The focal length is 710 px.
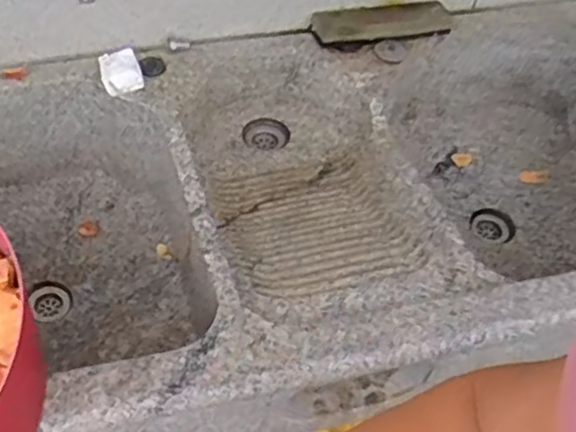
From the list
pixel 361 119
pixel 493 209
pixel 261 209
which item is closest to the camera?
pixel 261 209

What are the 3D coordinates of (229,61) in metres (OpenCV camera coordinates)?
(-0.086, -0.218, 1.025)

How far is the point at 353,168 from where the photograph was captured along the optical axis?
1.026m

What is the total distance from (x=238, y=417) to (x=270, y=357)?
0.139 meters

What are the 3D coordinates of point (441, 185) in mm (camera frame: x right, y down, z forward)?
(246, -47, 1203)

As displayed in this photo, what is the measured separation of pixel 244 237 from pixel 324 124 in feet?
0.930

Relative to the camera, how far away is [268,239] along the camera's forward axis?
34.98 inches

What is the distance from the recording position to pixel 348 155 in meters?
1.046

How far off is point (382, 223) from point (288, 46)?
317mm

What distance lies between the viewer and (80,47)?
971 mm

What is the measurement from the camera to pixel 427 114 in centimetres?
127.2

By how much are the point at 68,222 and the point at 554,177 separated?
0.802 metres

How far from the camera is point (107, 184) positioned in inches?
42.45

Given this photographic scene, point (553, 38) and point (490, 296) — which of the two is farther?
point (553, 38)

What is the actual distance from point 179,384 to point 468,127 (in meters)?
0.828

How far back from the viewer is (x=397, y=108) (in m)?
1.229

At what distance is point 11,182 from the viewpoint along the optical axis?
1.041 m

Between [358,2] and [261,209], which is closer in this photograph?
[261,209]

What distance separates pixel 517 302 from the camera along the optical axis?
0.822 meters

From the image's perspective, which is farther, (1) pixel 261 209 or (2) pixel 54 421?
(1) pixel 261 209

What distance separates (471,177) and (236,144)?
42.6 cm

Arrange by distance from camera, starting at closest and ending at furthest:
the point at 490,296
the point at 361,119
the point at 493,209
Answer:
1. the point at 490,296
2. the point at 361,119
3. the point at 493,209

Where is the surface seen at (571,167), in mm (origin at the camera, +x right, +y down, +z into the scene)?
(475, -78, 1275)
